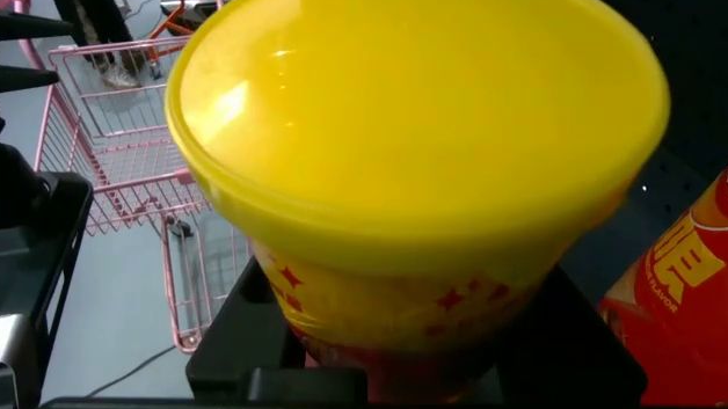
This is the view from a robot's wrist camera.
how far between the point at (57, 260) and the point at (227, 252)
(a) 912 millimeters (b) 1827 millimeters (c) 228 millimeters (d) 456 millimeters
(a)
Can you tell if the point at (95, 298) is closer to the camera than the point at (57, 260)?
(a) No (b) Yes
(a)
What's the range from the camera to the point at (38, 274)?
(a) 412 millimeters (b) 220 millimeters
(a)
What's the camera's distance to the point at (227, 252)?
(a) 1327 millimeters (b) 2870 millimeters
(a)
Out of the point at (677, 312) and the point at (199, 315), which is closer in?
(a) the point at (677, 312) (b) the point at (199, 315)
(a)
